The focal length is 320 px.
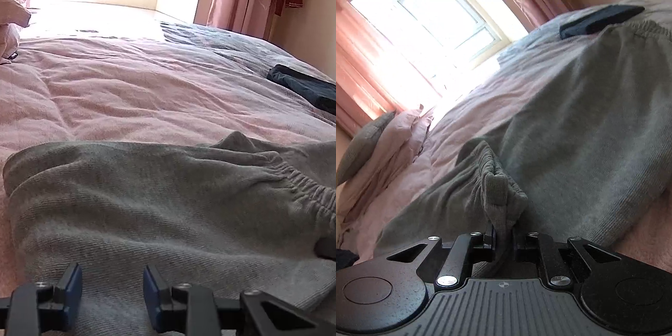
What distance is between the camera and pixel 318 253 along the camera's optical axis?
0.783 feet

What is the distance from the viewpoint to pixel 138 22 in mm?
1191

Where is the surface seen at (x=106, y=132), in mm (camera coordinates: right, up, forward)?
(-80, 47, 406)

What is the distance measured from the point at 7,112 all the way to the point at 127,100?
198mm

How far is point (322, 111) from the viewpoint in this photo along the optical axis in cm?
77.3

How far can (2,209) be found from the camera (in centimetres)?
21.9

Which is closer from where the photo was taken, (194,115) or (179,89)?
(194,115)

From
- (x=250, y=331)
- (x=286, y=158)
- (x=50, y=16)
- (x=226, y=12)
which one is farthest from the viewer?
(x=226, y=12)

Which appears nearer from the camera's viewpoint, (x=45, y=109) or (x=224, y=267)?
(x=224, y=267)

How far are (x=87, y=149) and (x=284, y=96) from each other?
2.215ft

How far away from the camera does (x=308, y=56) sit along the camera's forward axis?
7.092ft

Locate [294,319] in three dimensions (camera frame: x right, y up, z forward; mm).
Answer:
(38, -42, 79)

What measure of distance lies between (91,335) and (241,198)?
0.178 m

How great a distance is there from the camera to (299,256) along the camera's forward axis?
0.240 m

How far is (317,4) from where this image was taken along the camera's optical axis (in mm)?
1954

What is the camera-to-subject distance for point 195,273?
18.5 cm

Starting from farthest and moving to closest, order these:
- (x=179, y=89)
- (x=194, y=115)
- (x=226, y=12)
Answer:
1. (x=226, y=12)
2. (x=179, y=89)
3. (x=194, y=115)

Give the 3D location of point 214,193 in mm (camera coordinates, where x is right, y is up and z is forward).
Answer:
(40, -21, 268)

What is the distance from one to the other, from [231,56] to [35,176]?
0.949 m

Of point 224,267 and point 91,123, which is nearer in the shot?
point 224,267

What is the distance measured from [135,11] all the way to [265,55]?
145.7cm

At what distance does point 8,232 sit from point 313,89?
3.060 ft

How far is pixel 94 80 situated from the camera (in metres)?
0.540
